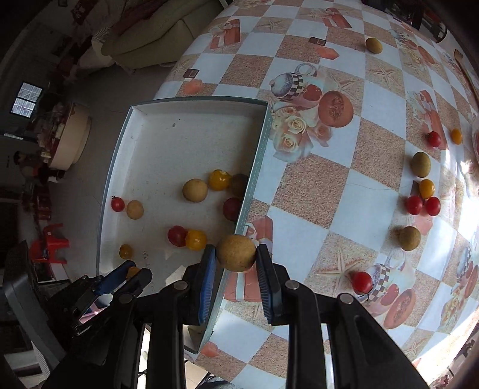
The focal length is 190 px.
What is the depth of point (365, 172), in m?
0.15
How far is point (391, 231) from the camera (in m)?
0.14
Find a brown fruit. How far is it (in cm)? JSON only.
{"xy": [235, 250], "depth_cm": 11.1}
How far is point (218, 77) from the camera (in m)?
0.22
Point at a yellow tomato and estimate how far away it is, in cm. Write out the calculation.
Pixel: (220, 179)
Opposite edges: (209, 177), (229, 184)
Apparent size = √((229 − 209)² + (184 − 177)²) = 21 px
Actual size ≈ 2.2 cm
Distance = focal length × actual size ÷ apparent size = 190 × 2.2 ÷ 21 = 19.9 cm
